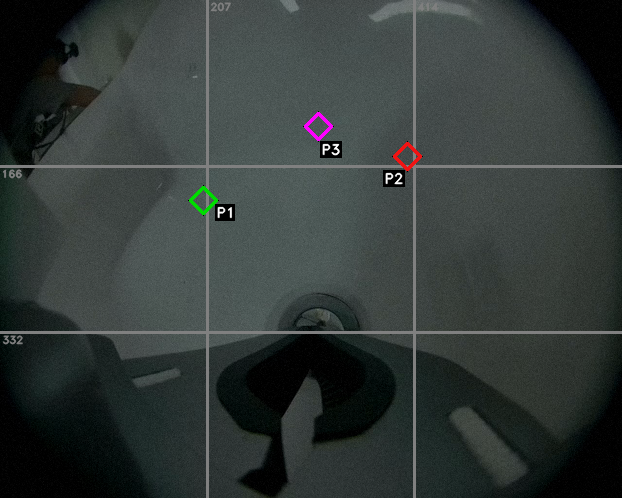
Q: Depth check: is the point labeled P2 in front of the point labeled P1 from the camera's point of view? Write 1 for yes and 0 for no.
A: 1
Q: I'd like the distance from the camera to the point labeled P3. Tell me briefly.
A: Depth: 156mm.
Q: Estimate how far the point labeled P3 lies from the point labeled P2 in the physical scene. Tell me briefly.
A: I'd say 116mm.
